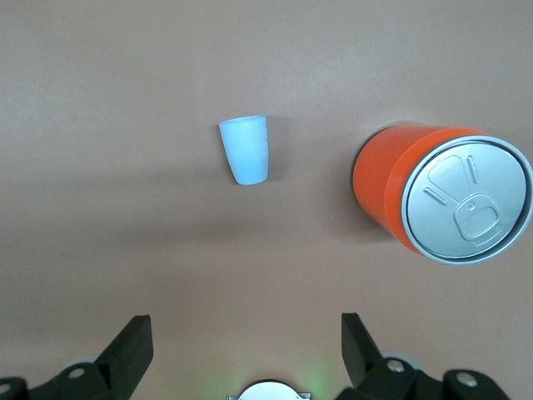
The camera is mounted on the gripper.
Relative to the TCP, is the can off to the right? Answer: Yes.
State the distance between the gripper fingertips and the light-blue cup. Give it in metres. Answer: 0.373 metres away.
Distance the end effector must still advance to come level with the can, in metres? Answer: 0.230 metres more.
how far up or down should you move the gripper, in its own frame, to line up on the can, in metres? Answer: Offset is 0.047 metres up.
